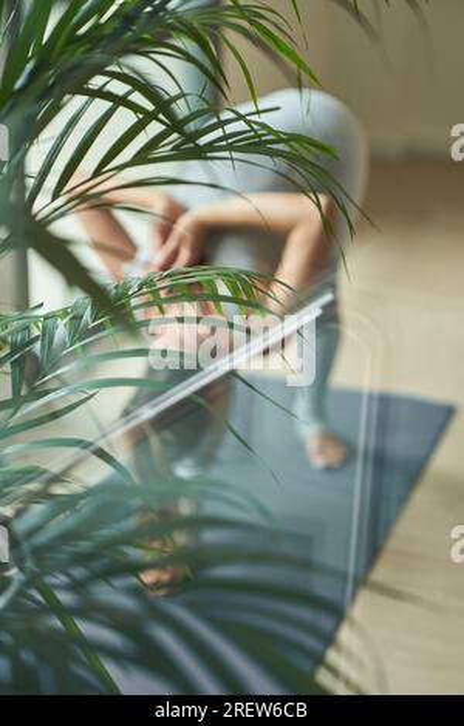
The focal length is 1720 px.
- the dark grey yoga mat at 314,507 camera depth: 4.15 m.
